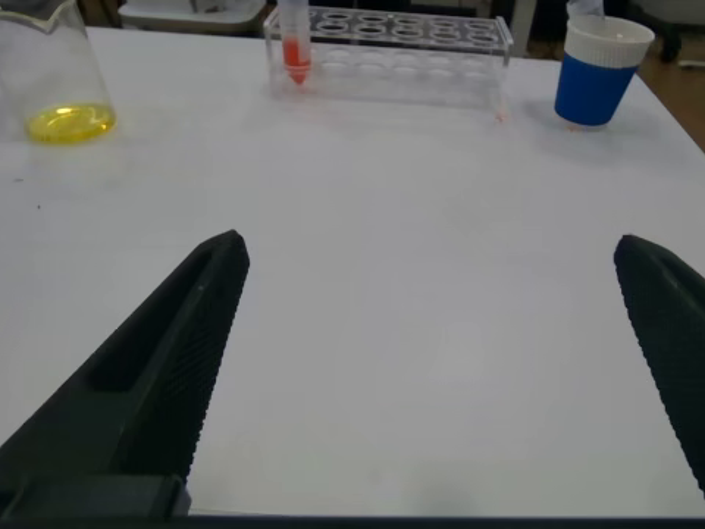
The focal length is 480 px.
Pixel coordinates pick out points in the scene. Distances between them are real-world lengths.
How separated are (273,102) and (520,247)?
0.31 meters

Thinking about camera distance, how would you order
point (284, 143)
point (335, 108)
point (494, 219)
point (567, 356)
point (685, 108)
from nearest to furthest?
point (567, 356) → point (494, 219) → point (284, 143) → point (335, 108) → point (685, 108)

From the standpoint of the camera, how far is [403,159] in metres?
0.43

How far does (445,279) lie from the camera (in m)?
0.32

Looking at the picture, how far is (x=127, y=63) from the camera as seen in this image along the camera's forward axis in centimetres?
57.7

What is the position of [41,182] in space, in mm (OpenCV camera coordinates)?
(-247, -65, 402)

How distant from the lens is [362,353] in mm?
277

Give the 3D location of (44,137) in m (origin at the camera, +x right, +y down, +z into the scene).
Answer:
(-0.267, -0.111, 0.439)

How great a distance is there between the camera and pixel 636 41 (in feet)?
1.30

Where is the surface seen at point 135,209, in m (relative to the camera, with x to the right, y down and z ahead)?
(-0.163, -0.042, 0.377)

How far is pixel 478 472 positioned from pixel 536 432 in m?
0.04

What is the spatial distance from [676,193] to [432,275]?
0.25 meters

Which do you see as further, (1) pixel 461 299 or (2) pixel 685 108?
(2) pixel 685 108

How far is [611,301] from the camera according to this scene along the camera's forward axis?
30.2cm

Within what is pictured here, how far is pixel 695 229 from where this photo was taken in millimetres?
354

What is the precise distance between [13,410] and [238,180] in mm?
222

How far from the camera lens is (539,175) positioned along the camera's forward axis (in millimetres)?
411

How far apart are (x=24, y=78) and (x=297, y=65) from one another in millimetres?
231

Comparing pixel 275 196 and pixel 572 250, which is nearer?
pixel 572 250

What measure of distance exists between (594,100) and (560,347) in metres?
0.29

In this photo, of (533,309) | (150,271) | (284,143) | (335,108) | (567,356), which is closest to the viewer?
(567,356)

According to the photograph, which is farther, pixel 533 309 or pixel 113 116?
pixel 113 116

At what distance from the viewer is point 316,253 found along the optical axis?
33.9cm
